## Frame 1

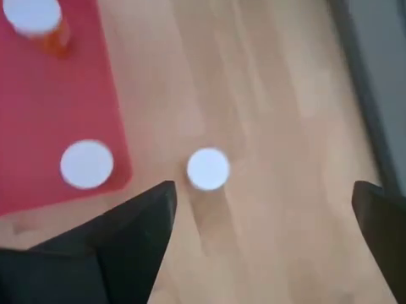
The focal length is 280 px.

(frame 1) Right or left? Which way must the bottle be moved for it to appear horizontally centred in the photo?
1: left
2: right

2

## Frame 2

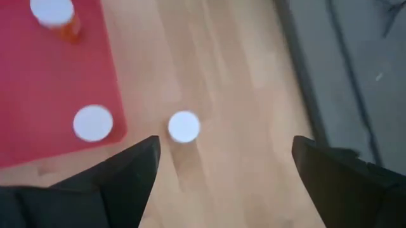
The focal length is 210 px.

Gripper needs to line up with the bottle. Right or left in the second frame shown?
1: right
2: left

2

